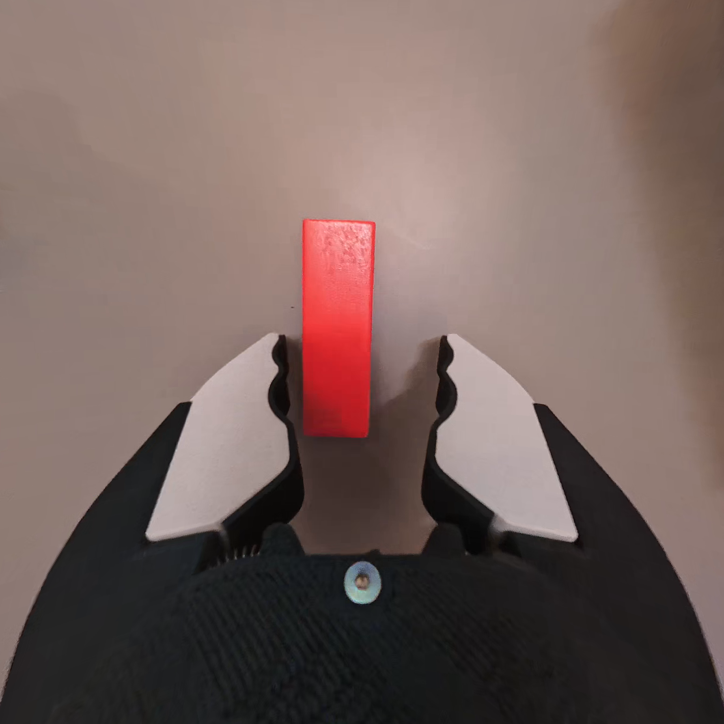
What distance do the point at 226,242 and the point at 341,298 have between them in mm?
59

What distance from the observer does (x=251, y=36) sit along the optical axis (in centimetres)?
12.8

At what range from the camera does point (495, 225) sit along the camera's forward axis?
0.141 metres

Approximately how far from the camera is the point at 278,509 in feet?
0.236

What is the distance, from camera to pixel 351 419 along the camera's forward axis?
0.468 ft

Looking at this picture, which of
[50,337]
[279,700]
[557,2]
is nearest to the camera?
[279,700]

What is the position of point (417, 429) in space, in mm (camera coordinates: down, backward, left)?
(33, -159, -27)

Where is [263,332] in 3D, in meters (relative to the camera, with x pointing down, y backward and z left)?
(-0.014, -0.151, 0.046)

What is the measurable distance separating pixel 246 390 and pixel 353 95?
12.7cm

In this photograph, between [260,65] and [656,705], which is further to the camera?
[260,65]

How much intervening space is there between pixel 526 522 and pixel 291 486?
0.048 m

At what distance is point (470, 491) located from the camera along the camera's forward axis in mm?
68

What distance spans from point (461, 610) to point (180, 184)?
172 mm

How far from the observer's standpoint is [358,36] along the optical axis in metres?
0.128

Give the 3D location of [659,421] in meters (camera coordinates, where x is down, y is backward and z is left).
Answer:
(0.029, -0.156, -0.142)

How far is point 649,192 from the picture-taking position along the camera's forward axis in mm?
137

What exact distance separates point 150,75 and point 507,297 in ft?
0.579

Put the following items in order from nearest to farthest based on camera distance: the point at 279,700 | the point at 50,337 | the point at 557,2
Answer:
the point at 279,700
the point at 557,2
the point at 50,337

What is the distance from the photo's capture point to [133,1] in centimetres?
12.7

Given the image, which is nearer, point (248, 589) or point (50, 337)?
point (248, 589)

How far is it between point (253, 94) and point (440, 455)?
15.6cm

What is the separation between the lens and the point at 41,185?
0.140 metres

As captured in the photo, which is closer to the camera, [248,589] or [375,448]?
[248,589]
